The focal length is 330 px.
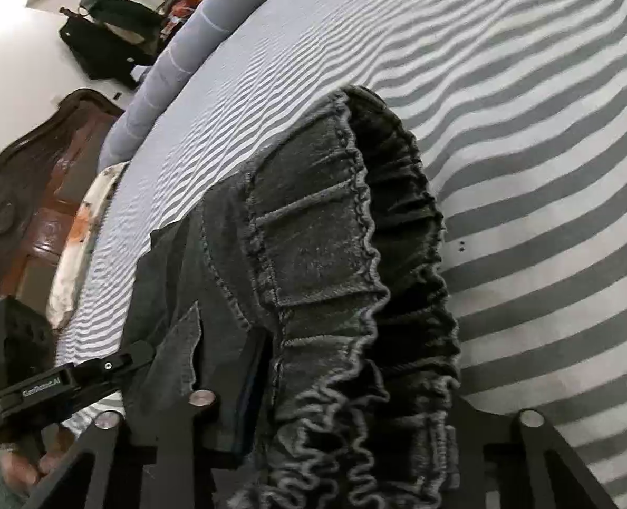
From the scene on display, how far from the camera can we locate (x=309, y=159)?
0.09 m

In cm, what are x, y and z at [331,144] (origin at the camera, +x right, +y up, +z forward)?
(0.5, 3.0, 8.7)

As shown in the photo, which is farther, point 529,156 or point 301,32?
point 301,32

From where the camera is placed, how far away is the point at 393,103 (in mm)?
152

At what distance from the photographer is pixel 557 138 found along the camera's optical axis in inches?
3.43

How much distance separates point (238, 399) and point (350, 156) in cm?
7.2

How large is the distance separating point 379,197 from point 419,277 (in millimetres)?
27

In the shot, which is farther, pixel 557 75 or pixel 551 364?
pixel 557 75

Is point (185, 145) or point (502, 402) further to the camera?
point (185, 145)

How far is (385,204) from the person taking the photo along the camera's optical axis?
0.10 m

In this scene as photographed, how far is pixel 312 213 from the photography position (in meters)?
0.09

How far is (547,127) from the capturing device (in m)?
0.09

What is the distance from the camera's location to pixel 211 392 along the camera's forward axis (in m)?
0.08

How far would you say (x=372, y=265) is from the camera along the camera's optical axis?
79 millimetres

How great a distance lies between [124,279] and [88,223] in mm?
764

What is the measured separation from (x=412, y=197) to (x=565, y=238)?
5.1cm

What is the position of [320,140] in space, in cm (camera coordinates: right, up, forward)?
(0.2, 3.2, 8.9)

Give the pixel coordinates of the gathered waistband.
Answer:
[372, 316]
